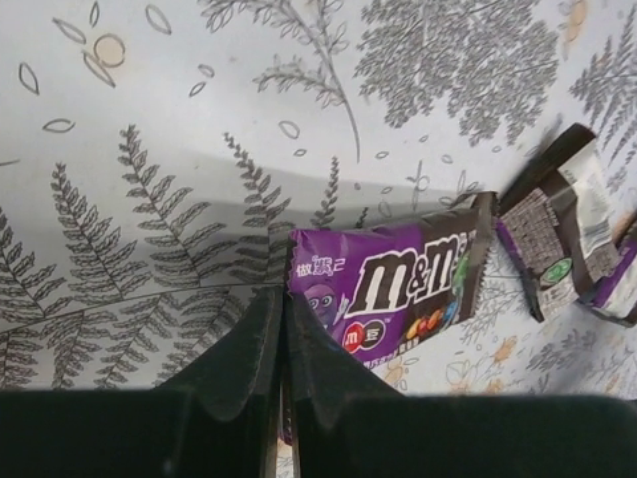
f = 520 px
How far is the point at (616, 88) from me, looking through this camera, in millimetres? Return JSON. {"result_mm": 279}
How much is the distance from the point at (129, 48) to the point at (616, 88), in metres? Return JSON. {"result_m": 0.257}
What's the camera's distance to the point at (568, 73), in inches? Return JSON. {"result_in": 9.7}
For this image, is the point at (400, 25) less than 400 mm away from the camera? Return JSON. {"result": true}
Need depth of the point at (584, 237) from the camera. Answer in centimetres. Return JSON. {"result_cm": 28.4}
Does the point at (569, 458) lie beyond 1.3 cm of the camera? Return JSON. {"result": true}
